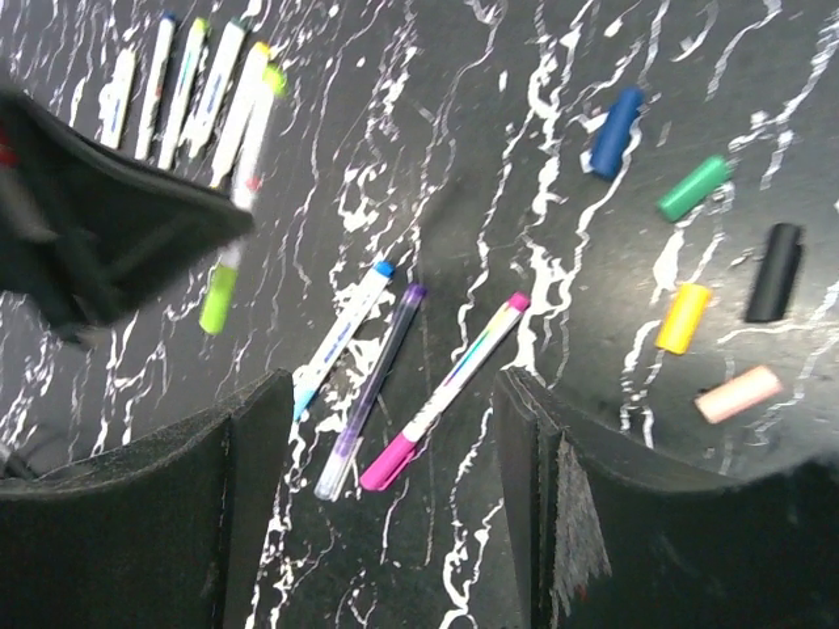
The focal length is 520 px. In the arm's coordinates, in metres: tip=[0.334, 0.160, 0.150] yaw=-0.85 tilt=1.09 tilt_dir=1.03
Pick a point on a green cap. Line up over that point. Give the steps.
Green cap: pixel (712, 173)
Spot straight below the gripper: (529, 379)
Gap right in the picture ≈ 0.089 m
Gap up in the picture ≈ 0.087 m
Picture right, in the arm's axes = (cos(yaw), sin(yaw)) = (cos(-0.85), sin(-0.85)) = (0.660, -0.751)
Picture up, in the arm's axes = (-sin(yaw), cos(yaw)) = (0.751, 0.660)
Move = gap right * picture right + gap up * picture up = 0.089 * (0.660, -0.751) + 0.087 * (0.751, 0.660) = (0.124, -0.009) m
New position = tip + move = (0.334, 0.160) + (0.124, -0.009) = (0.458, 0.151) m
Length of the move = sqrt(0.124^2 + (-0.009)^2) = 0.124 m
Lined up already (within 0.02 m)? 0.124 >= 0.02, so no
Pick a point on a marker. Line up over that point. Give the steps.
Marker: pixel (397, 455)
Spot straight below the gripper: (529, 379)
Gap right in the picture ≈ -0.074 m
Gap up in the picture ≈ -0.042 m
Picture right, in the arm's axes = (cos(yaw), sin(yaw)) = (cos(-0.85), sin(-0.85)) = (0.660, -0.751)
Picture up, in the arm's axes = (-sin(yaw), cos(yaw)) = (0.751, 0.660)
Move = gap right * picture right + gap up * picture up = -0.074 * (0.660, -0.751) + (-0.042) * (0.751, 0.660) = (-0.080, 0.028) m
New position = tip + move = (0.334, 0.160) + (-0.080, 0.028) = (0.254, 0.188) m
Length of the move = sqrt((-0.080)^2 + 0.028^2) = 0.085 m
Lined up already (within 0.02 m)? 0.085 >= 0.02, so no
